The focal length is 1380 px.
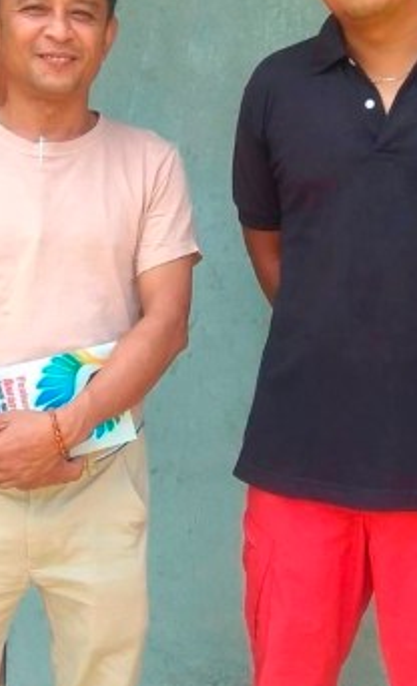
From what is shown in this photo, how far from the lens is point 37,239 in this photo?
6.93ft

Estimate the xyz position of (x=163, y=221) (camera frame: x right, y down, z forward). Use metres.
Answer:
(-0.07, -0.19, 2.20)

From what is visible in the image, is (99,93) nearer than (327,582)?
No

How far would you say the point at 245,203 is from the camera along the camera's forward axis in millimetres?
2387

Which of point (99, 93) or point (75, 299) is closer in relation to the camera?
point (75, 299)

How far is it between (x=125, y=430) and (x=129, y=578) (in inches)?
9.5

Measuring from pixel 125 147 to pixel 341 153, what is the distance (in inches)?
13.8

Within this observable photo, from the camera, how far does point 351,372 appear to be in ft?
7.11

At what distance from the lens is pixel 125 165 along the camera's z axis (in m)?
2.20

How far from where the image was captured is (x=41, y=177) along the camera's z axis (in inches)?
84.5

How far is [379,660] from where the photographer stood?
312 cm

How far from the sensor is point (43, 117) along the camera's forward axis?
2171 millimetres

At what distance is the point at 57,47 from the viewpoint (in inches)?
83.2

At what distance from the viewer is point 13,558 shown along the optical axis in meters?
2.20

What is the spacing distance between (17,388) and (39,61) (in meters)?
0.50

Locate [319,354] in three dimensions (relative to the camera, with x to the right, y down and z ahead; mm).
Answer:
(177, 17, 2190)

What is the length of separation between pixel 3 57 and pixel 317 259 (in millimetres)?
592

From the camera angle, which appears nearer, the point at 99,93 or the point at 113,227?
the point at 113,227

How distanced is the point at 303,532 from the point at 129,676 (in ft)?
1.23

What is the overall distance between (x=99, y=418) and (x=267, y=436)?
0.31 m

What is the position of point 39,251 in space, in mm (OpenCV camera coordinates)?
(-259, -140, 2117)
